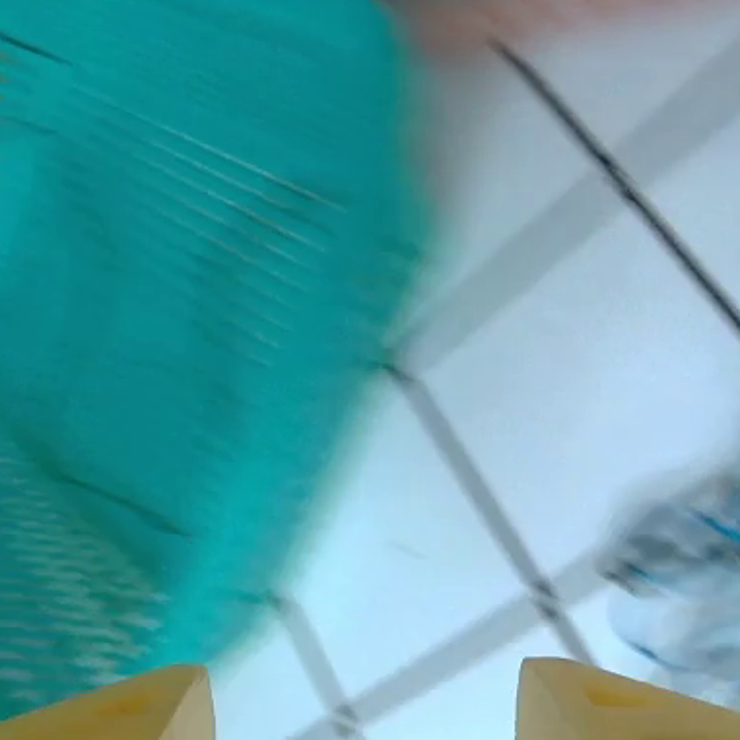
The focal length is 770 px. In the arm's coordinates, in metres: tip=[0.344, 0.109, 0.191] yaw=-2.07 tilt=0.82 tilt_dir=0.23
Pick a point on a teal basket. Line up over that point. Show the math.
Teal basket: at (90, 230)
Where the gripper would land: (695, 575)
Error right in the image ≈ -0.282 m
Error up in the image ≈ 0.170 m
Image right, in the arm's axes = (cos(yaw), sin(yaw)) = (cos(-2.07), sin(-2.07)) = (-0.479, -0.878)
Image up, in the arm's axes = (-sin(yaw), cos(yaw)) = (0.878, -0.479)
Move = error right * image right + error up * image up = -0.282 * (-0.479, -0.878) + 0.170 * (0.878, -0.479) = (0.284, 0.166) m
Target = tip + move = (0.344, 0.109) + (0.284, 0.166) = (0.628, 0.275) m
Length of the move = sqrt(0.284^2 + 0.166^2) = 0.329 m
Lined up to begin with (within 0.02 m)? 0.329 >= 0.02, so no
